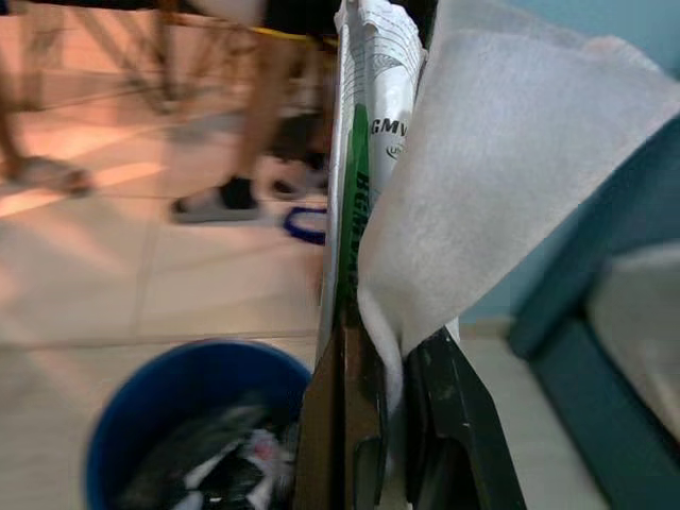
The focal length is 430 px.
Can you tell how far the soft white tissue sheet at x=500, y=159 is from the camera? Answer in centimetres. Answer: Maybe 6.0 centimetres.
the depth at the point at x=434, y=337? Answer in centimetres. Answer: 7.4 centimetres.
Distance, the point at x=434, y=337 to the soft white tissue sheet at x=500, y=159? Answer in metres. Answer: I get 0.031 metres.
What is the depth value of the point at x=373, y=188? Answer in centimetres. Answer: That's 11.0 centimetres.
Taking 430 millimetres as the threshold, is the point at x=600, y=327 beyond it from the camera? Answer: yes
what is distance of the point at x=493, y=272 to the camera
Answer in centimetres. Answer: Roughly 6.5 centimetres from the viewpoint.
